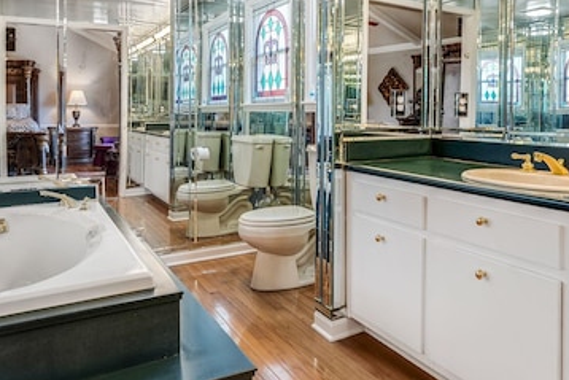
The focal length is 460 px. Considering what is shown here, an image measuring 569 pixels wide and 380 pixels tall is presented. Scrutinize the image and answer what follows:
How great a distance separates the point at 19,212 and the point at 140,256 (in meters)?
0.86

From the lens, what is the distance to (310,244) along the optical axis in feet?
9.98

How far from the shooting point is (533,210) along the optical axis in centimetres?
146

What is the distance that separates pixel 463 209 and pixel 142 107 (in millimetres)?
2530

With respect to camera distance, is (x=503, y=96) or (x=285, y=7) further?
(x=285, y=7)

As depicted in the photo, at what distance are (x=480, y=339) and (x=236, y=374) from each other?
0.83 m

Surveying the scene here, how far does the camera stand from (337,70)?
7.48 ft

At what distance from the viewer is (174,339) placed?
162 cm

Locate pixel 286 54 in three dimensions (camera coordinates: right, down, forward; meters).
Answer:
(0.02, -1.04, 3.46)

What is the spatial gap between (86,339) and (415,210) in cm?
127

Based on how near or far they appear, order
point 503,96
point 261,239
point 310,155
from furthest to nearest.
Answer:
point 310,155 → point 261,239 → point 503,96

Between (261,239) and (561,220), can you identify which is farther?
(261,239)

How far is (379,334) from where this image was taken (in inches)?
84.9

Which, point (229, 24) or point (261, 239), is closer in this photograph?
point (261, 239)

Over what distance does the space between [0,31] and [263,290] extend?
233 centimetres

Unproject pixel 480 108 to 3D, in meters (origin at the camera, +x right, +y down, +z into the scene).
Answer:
(0.99, -0.42, 2.34)

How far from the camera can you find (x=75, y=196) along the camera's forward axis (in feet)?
8.75

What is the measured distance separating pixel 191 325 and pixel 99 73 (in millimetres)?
2018

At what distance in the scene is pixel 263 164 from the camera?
3587 millimetres

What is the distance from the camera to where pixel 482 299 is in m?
1.64

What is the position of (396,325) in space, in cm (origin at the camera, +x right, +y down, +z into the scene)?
(47, 56, 204)

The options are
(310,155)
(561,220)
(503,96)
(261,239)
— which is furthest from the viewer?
(310,155)

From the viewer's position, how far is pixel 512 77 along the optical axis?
215 centimetres
